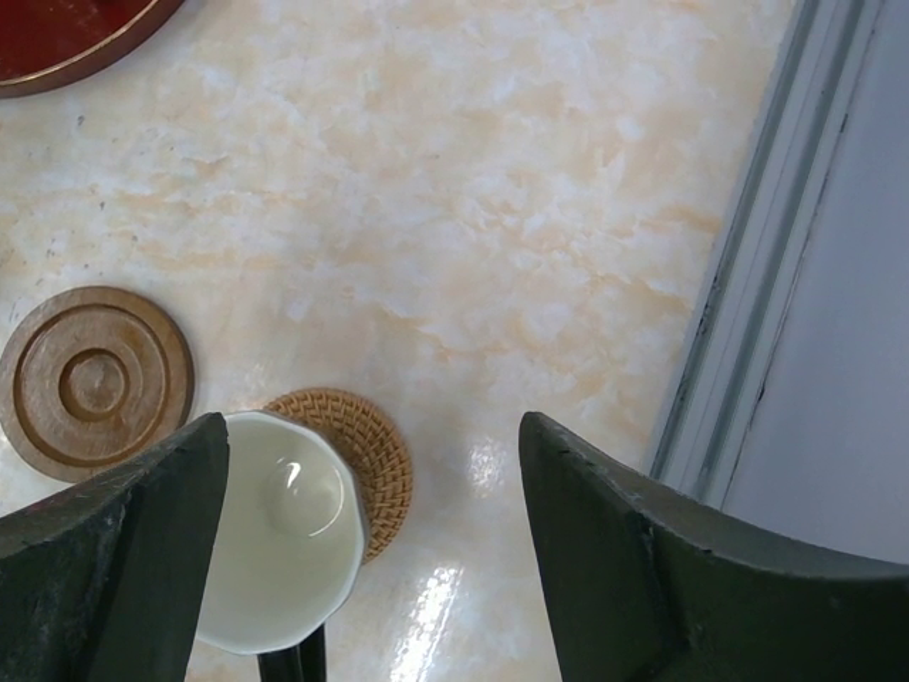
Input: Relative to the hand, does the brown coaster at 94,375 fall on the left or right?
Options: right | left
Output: left
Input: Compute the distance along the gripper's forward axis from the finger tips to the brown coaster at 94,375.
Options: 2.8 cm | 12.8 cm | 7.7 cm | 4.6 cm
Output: 12.8 cm
